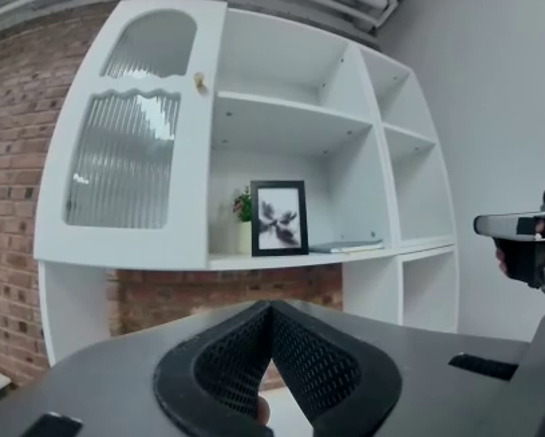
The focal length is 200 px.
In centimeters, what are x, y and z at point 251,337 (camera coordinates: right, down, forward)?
(-1.0, 5.7, 9.1)

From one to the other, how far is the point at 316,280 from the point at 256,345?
2.075 ft

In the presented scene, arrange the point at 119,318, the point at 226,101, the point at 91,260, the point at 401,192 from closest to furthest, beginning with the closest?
the point at 91,260 → the point at 226,101 → the point at 119,318 → the point at 401,192

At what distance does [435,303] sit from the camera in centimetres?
54.6

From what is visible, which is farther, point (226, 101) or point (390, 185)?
point (390, 185)

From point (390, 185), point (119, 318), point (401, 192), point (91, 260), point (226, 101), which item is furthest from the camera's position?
point (401, 192)

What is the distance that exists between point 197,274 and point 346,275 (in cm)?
45.3

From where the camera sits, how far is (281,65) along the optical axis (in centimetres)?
58.2

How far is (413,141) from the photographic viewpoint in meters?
0.526

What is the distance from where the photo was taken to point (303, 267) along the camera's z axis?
678 millimetres

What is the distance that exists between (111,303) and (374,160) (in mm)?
838

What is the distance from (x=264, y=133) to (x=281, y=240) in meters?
0.280

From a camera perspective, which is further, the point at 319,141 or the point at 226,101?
the point at 319,141

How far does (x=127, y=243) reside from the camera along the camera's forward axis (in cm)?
26.0

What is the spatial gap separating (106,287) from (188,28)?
0.734 metres

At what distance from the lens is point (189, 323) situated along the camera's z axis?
8.3 centimetres

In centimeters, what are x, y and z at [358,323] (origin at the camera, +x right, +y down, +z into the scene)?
(3.8, 4.8, 8.3)

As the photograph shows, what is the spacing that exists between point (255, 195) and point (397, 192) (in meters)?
0.597

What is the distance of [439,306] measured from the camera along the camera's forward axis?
53.0 centimetres

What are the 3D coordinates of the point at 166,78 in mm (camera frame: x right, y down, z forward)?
(-196, -259, 298)

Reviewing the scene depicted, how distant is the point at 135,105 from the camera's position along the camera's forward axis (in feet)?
0.933

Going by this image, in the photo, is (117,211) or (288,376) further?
(117,211)

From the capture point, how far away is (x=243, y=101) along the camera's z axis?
1.182 feet
